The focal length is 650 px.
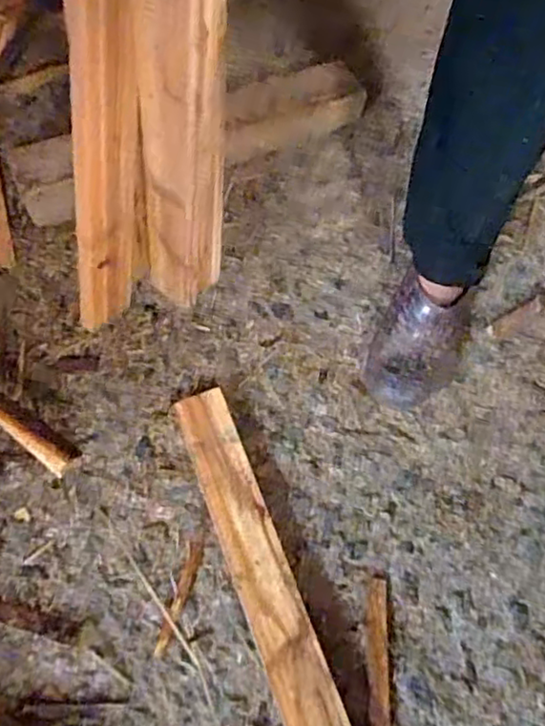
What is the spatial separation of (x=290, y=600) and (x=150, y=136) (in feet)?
1.38

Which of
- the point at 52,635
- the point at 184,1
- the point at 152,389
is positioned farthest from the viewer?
the point at 152,389

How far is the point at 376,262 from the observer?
773 millimetres

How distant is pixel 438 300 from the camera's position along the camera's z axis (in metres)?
0.69

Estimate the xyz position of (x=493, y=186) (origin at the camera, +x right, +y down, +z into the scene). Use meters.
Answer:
(0.210, -0.172, 0.610)

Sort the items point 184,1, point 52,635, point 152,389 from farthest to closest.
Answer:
point 152,389, point 52,635, point 184,1

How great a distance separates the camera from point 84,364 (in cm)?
70.0

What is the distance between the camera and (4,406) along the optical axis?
0.60 metres

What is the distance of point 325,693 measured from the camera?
22.75 inches

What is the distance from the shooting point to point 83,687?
587 millimetres

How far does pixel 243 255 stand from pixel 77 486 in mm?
319

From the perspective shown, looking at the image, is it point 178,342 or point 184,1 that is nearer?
point 184,1

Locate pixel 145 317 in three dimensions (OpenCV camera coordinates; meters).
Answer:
(-0.145, -0.057, 0.726)

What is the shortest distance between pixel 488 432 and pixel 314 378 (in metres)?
0.19

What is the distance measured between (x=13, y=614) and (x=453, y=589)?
40.5cm

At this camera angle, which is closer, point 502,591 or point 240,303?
point 502,591

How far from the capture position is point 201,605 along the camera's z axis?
62.0 centimetres

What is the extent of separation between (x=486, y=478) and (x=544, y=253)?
293 mm

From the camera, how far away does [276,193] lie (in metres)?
0.81

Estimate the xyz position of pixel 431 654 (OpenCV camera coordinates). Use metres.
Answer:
(0.142, 0.257, 0.622)

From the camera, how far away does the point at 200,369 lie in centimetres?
70.9

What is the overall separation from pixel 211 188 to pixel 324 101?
33.5 cm

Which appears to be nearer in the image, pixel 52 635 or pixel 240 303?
pixel 52 635
